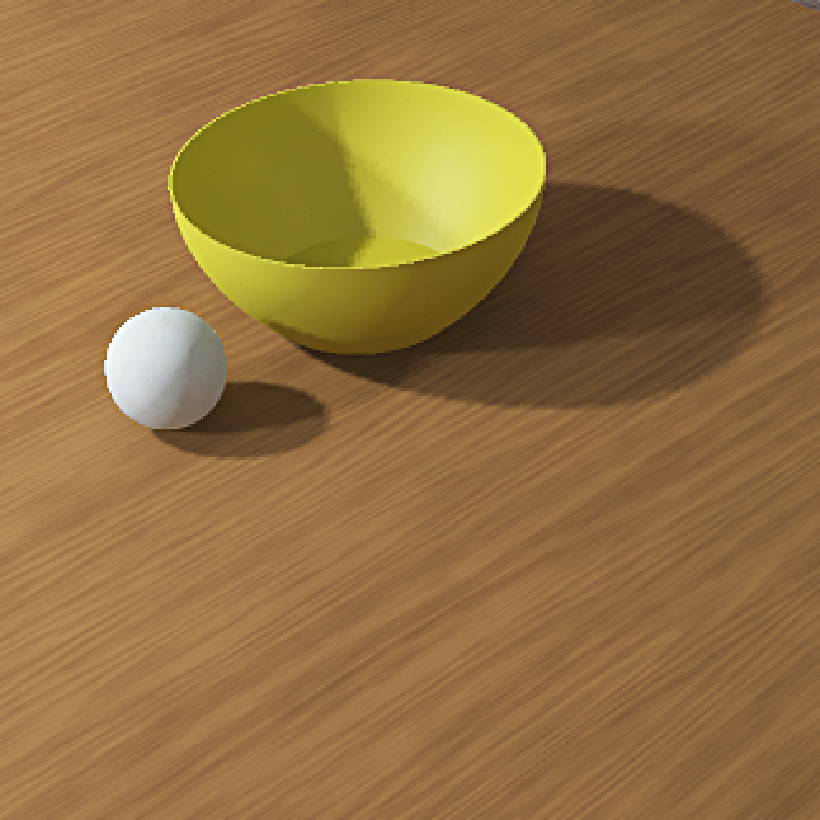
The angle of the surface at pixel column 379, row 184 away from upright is 36°.
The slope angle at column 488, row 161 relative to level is 68°.
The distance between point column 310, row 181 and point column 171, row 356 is 19.5 cm.
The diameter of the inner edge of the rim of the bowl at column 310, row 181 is 18.1 cm.
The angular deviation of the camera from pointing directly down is 52°.
